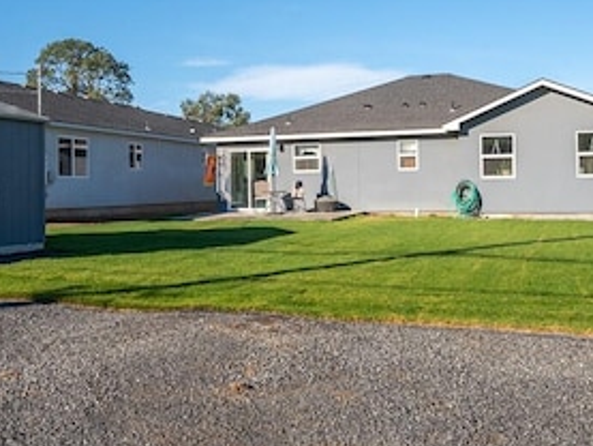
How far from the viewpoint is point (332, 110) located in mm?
24378

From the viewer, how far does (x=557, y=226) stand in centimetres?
1783

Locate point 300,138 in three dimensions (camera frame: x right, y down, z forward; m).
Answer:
(0.11, -2.53, 22.35)

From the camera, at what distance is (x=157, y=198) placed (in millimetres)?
24751

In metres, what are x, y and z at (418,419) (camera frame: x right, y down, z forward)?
(0.67, 1.07, 4.29)

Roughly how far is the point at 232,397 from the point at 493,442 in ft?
5.06

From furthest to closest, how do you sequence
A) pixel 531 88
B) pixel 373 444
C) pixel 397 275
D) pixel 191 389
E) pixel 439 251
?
pixel 531 88
pixel 439 251
pixel 397 275
pixel 191 389
pixel 373 444

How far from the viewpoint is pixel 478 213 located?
20837mm

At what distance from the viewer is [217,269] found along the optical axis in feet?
33.6

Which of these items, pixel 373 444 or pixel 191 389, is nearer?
pixel 373 444

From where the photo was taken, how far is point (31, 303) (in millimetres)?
7691

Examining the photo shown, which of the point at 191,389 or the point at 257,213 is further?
the point at 257,213

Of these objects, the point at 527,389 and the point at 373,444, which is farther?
the point at 527,389

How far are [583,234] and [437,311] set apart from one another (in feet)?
31.5

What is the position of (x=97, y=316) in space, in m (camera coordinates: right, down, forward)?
(-1.85, 0.86, 7.03)

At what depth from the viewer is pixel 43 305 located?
758cm

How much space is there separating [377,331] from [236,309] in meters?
1.54

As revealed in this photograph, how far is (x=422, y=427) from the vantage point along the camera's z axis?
164 inches

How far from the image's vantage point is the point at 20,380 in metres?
4.94

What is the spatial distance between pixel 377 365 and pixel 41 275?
571cm

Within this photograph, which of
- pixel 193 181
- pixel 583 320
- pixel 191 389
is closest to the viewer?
pixel 191 389

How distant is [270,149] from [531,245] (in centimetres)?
987

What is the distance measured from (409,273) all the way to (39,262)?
533 cm
